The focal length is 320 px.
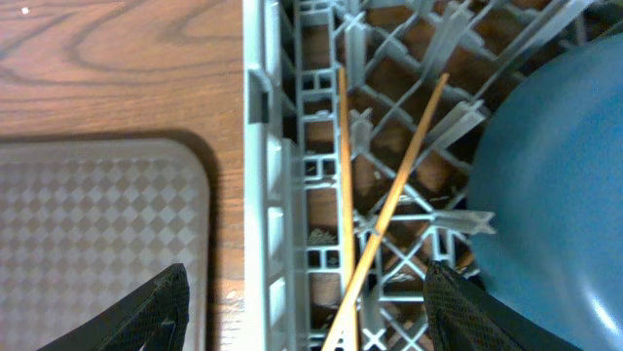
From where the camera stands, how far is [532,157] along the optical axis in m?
0.149

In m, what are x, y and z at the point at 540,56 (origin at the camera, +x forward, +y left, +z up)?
(0.227, -0.168, 0.085)

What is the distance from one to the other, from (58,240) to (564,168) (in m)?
0.375

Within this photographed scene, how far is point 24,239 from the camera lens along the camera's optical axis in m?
0.288

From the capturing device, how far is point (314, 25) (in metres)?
0.265

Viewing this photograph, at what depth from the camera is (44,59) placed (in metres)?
0.309

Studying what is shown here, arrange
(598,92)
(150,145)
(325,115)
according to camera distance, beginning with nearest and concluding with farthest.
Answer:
(598,92) < (325,115) < (150,145)

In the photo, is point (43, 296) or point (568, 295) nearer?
point (568, 295)

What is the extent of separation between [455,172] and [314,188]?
0.340 ft

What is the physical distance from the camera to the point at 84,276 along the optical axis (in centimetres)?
27.4

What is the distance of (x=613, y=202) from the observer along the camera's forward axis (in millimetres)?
136

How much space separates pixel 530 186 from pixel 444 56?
0.099m

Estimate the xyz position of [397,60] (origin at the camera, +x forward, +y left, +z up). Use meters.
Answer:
(0.246, -0.070, 0.088)

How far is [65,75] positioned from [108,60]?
0.155 feet

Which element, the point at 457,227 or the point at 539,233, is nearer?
the point at 539,233

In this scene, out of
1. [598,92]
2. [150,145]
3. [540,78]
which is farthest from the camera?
[150,145]

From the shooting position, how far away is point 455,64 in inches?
9.56

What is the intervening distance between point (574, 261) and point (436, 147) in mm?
101

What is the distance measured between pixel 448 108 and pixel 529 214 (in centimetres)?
10.8

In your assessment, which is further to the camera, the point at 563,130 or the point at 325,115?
the point at 325,115

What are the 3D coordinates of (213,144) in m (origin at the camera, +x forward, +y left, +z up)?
(0.272, 0.082, 0.025)

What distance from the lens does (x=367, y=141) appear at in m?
0.197

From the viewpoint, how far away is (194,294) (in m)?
0.255
